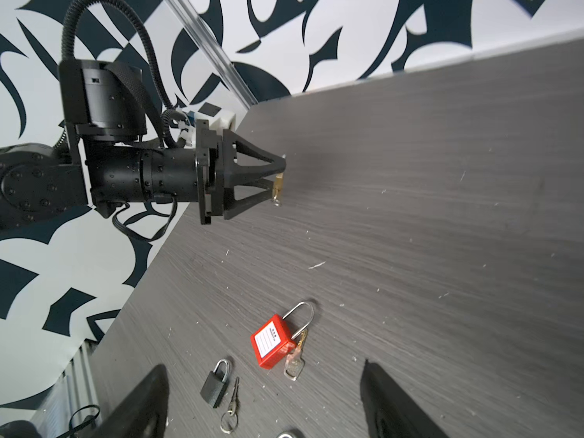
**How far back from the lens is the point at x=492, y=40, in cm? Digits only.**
40.6

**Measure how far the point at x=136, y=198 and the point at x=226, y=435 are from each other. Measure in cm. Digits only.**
27.2

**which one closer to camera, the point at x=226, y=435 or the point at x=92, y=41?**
point at x=226, y=435

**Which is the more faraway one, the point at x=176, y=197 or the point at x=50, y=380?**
point at x=50, y=380

